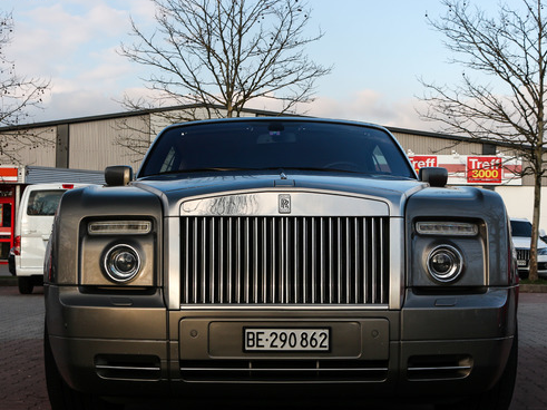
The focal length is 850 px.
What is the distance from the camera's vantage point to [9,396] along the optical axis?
546cm

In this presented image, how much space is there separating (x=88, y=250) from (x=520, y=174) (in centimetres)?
2071

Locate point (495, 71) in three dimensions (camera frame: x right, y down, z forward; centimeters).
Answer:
(561, -337, 2146)

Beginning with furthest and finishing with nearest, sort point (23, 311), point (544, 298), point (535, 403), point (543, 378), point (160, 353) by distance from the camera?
point (544, 298), point (23, 311), point (543, 378), point (535, 403), point (160, 353)

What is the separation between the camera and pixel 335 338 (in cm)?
374

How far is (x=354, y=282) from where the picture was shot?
378 centimetres

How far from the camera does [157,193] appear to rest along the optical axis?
4.00m

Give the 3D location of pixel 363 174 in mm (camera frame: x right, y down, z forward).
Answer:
(526, -179, 4946)

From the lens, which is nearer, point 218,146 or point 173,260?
point 173,260

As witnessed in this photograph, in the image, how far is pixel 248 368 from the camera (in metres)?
3.77

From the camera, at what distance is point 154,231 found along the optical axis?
152 inches

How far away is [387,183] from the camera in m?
4.34

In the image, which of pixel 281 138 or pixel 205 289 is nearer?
pixel 205 289

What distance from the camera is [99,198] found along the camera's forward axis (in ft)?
13.1

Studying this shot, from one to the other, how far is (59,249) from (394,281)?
5.09 feet

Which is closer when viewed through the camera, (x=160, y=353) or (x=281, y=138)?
(x=160, y=353)

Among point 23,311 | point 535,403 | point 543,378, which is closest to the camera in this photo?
point 535,403

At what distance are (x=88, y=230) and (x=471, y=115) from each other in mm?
19121

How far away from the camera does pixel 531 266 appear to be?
68.6ft

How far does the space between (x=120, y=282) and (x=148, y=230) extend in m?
0.27

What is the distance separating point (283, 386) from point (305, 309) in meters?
0.38

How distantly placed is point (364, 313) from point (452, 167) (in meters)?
39.9

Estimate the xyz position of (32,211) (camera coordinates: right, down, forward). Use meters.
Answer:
(-4.56, 0.12, 16.13)
